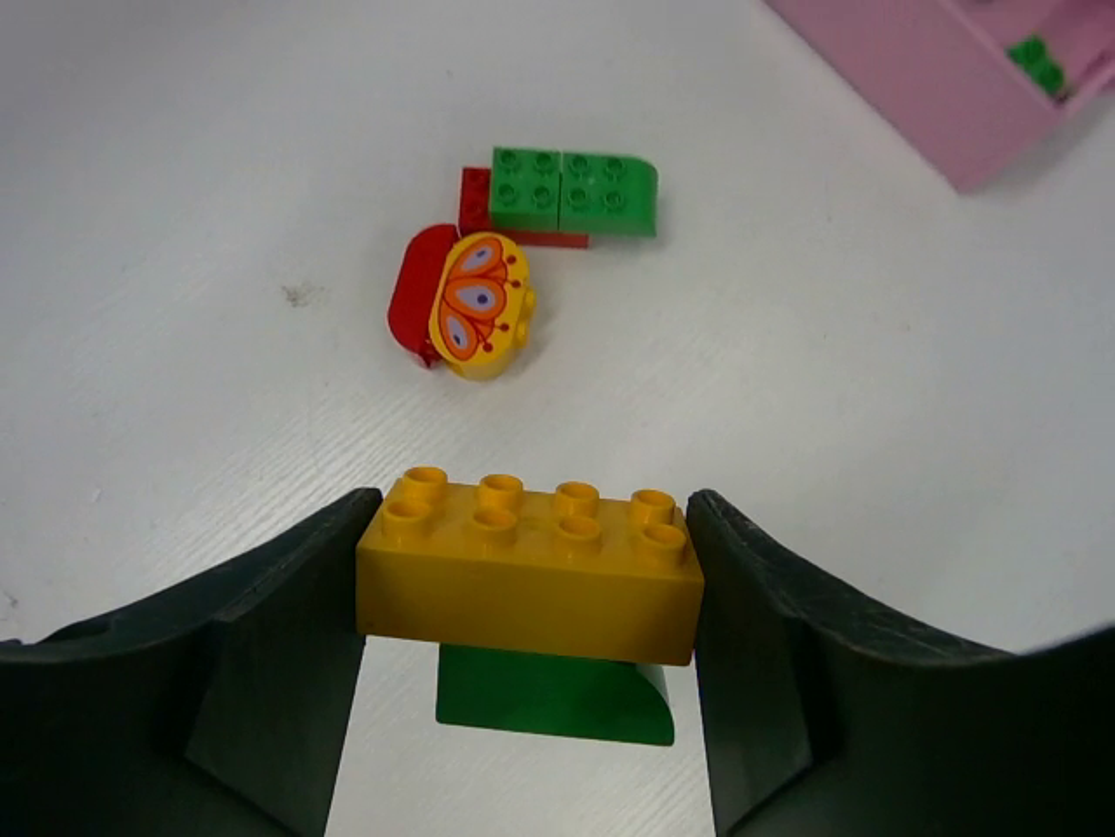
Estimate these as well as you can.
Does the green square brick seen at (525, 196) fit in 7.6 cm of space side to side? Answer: yes
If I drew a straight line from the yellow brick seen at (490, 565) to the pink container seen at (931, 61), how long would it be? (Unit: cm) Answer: Around 33.3 cm.
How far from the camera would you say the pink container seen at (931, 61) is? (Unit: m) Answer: Somewhere near 0.313 m.
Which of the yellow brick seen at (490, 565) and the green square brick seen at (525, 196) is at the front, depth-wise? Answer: Closer: the yellow brick
